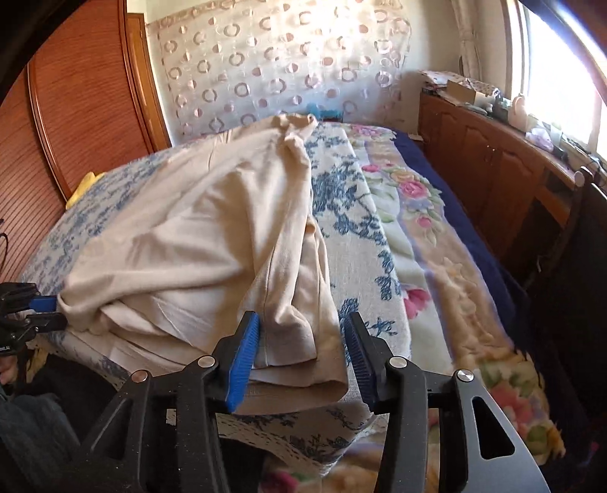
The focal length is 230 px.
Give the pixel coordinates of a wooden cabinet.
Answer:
[493,151]

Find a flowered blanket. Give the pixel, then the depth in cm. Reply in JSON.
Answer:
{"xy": [436, 235], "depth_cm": 56.2}

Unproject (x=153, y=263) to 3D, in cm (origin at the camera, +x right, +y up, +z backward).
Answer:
(-10.9, -0.4, -14.8)

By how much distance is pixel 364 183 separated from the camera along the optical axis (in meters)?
0.244

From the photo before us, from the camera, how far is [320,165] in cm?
27.4

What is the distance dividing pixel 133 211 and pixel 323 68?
2.073 metres

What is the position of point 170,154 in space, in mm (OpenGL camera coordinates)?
(-276, 219, -401)

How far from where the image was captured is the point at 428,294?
1.468ft

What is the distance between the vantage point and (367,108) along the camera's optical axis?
5.573ft

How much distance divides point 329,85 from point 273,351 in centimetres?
217.9

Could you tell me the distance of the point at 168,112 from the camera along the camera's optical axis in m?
1.746

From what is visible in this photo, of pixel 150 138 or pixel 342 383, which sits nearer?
pixel 342 383

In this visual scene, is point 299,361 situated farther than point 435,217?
No

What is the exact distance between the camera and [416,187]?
2.385 ft

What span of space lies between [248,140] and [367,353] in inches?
12.03

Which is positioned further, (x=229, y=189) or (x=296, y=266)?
(x=229, y=189)

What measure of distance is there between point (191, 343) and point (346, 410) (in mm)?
97

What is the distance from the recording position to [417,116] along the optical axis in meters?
1.672

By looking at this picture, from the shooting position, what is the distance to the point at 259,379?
4.35 inches
